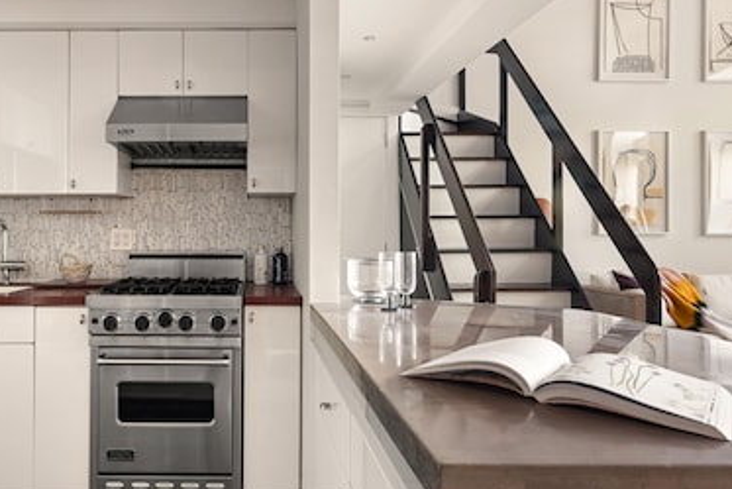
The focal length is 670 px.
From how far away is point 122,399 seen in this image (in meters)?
2.82

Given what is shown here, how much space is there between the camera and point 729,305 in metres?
5.79

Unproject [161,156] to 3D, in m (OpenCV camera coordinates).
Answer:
(-1.12, -0.48, 3.54)

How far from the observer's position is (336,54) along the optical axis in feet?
8.64

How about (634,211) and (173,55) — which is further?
(634,211)

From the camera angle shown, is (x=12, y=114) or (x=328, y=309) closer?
(x=328, y=309)

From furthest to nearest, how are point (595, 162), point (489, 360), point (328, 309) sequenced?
point (595, 162) > point (328, 309) > point (489, 360)

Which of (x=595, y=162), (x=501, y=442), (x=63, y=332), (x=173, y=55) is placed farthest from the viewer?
(x=595, y=162)

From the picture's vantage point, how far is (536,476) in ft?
2.37

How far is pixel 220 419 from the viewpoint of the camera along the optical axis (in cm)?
287

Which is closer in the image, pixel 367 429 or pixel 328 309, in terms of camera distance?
pixel 367 429

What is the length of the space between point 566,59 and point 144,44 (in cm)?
431

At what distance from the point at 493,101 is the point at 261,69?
342 centimetres

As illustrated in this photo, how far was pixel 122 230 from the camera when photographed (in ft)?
11.8

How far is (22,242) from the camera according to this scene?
350cm

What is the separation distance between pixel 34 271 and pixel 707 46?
6035 millimetres

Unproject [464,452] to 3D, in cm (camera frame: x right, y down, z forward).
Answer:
(10, 23, 75)

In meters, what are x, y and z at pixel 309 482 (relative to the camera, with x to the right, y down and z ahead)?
(-0.23, 0.92, 2.59)

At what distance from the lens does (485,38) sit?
3.58 m

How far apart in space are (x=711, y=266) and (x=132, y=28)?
5.39 m

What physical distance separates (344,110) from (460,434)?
521 centimetres

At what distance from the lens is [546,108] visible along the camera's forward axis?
14.5 feet

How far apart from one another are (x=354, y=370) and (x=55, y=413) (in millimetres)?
2068
